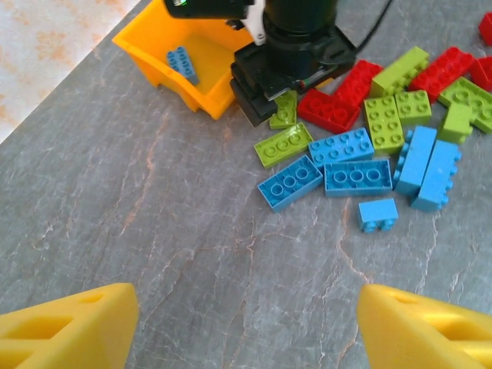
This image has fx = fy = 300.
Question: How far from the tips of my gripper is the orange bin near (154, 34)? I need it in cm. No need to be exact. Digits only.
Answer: 45

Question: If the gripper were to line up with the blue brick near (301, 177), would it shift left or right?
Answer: right

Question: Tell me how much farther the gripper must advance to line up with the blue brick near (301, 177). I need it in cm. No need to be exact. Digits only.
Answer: 24

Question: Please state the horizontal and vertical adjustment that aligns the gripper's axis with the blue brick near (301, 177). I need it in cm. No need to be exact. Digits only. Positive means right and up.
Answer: (6, -7)

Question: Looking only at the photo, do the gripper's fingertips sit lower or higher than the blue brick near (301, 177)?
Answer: lower

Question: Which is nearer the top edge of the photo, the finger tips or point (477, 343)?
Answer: the finger tips

